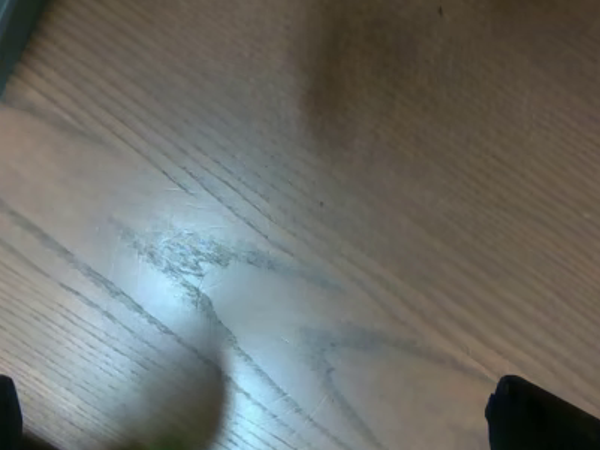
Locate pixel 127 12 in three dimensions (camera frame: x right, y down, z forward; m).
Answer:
(-0.087, -0.107, 0.238)

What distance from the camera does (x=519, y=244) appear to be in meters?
0.260

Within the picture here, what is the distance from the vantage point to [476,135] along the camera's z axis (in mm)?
250

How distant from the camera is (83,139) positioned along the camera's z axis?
251 mm

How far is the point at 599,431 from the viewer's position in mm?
74

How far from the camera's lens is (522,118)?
0.814 feet

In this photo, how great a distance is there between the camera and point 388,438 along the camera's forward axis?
0.284m

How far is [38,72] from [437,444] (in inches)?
11.89

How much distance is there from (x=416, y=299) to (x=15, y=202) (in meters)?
0.228

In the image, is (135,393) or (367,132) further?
(135,393)

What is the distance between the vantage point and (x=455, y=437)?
283 mm

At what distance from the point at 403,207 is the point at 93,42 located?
180 millimetres

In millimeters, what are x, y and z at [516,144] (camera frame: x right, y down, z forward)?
(105, -40, 251)

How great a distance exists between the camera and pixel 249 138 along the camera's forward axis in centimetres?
25.0

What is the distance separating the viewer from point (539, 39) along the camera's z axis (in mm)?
241

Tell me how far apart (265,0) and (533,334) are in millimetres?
221

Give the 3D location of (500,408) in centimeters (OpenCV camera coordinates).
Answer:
(3.8, 3.5, 9.5)

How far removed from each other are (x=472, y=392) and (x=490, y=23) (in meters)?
0.192

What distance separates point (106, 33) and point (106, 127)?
0.047 meters

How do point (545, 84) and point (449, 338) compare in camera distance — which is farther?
point (449, 338)

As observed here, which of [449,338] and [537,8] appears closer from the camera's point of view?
[537,8]
